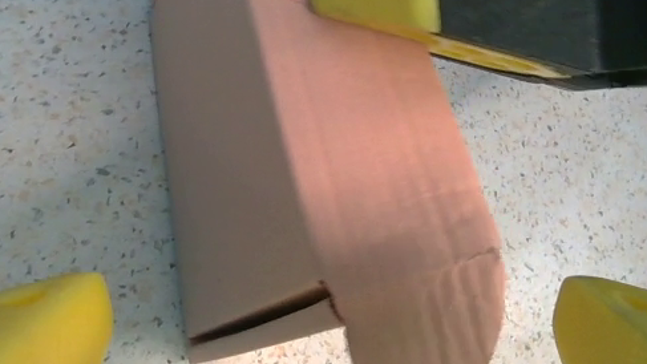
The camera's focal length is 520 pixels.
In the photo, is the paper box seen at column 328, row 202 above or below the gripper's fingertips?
above
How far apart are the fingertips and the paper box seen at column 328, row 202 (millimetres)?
22
